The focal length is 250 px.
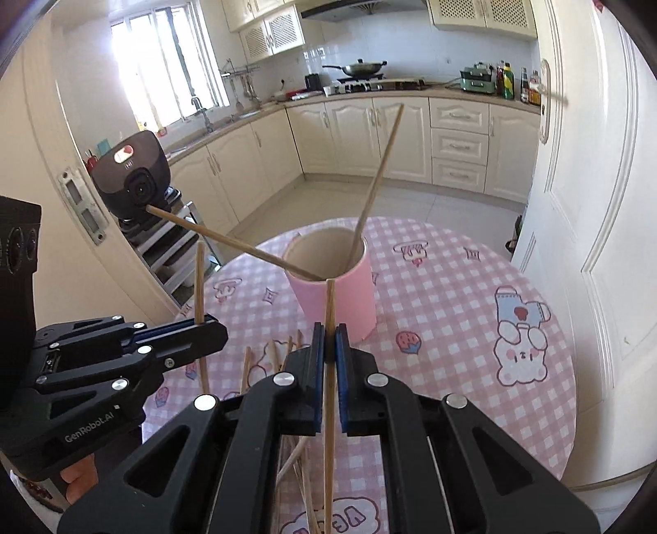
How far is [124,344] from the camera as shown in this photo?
99mm

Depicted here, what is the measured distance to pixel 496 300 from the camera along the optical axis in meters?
0.267

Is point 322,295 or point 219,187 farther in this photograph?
point 219,187

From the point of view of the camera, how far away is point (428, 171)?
167.4cm

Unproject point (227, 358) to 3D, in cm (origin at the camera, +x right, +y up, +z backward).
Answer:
(-12.8, -11.6, -29.2)

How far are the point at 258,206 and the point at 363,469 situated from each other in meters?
2.004

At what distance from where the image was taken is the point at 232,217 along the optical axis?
1766 mm

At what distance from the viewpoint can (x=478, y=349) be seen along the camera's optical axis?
0.232 meters

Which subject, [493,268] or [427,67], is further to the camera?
[427,67]

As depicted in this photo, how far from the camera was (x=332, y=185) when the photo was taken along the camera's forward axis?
214.2cm

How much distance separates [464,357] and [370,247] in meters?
0.217

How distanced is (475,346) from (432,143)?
167.0 cm

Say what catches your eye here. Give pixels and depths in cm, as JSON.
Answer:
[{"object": "pink cup", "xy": [341, 304], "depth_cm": 22.5}]

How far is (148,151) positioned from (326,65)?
201.9 centimetres

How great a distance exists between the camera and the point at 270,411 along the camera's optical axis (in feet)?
0.208

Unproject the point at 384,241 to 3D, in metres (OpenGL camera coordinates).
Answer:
(0.088, 0.041, -0.391)

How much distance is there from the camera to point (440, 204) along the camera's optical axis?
1.637 meters

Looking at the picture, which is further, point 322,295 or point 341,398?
point 322,295
